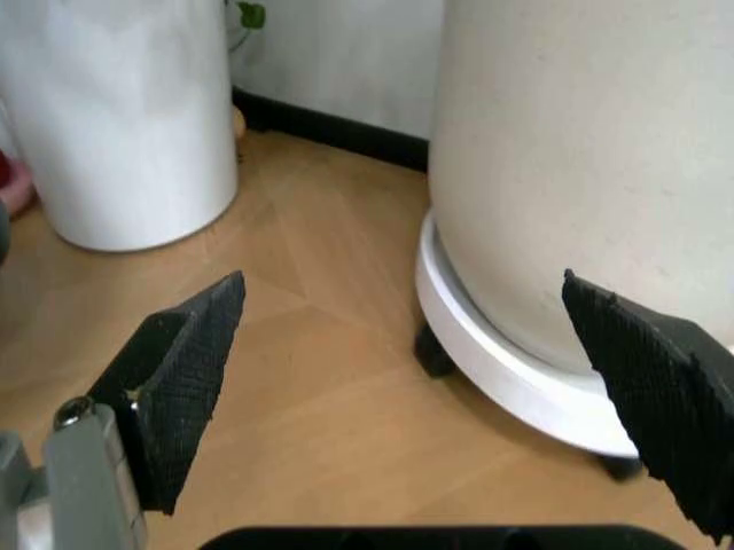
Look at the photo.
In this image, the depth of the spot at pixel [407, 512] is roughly three hundred ninety-four millimetres.
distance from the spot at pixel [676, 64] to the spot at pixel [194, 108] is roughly six hundred seventeen millimetres
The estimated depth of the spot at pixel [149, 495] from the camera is seventy-five millimetres.
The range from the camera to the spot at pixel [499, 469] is four hundred twenty-eight millimetres.
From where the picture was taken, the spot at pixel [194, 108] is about six hundred nine millimetres away.
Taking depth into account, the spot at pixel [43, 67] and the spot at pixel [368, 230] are five hundred nineteen millimetres apart.
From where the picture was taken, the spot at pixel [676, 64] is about two hundred twenty-eight millimetres away.
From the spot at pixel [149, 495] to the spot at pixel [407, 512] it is three hundred sixty-five millimetres.
